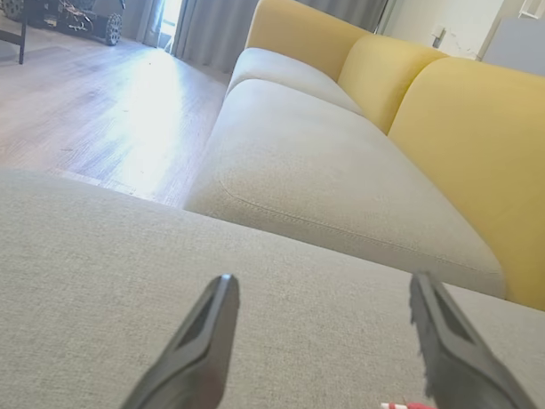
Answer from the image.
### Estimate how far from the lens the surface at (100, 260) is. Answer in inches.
Estimated at 13.4 in.

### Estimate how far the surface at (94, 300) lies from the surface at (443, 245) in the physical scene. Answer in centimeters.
Roughly 58.1 cm.

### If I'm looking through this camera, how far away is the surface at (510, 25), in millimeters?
Looks like 1681 mm.

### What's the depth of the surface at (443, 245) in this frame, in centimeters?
The surface at (443, 245) sits about 71.2 cm away.

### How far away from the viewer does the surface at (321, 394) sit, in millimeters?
Roughly 268 mm.

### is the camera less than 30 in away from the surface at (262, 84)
no

